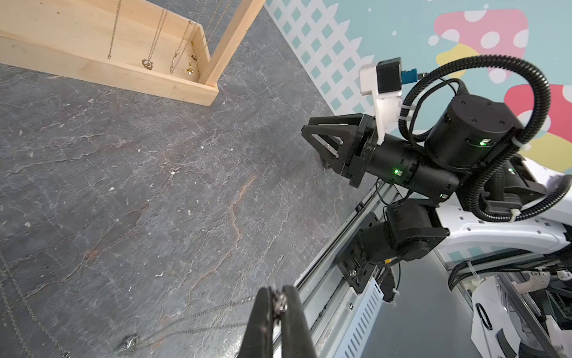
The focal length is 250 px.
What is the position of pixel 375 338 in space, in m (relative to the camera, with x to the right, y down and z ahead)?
(0.146, 0.246, 0.427)

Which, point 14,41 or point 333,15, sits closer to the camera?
point 14,41

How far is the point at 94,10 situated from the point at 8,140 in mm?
233

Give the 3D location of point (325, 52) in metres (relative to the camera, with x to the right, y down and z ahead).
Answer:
(0.125, -0.376, 0.767)

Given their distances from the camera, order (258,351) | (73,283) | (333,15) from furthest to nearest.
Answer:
(333,15)
(73,283)
(258,351)

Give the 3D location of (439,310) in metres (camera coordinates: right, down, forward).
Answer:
(0.352, 0.282, 0.602)

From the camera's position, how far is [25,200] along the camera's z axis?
21.1 cm

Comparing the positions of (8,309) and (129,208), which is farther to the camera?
(129,208)

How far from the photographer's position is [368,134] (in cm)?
32.9

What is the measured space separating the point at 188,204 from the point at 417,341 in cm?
49.1

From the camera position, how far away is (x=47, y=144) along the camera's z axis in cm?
23.9

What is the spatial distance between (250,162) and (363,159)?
187 mm

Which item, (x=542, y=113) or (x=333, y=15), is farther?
(x=333, y=15)

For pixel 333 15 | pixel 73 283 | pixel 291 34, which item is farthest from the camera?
pixel 291 34

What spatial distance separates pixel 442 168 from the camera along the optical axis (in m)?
0.305

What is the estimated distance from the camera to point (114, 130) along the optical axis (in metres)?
0.289

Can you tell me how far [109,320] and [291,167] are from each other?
34.5 cm

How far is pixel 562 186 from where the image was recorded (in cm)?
31.7

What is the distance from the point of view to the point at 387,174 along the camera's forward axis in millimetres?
332

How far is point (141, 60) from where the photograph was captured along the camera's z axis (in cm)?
35.7

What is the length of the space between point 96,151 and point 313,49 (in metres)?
0.706

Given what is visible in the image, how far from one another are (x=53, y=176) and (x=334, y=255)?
41.0 centimetres

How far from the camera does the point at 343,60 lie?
744 mm
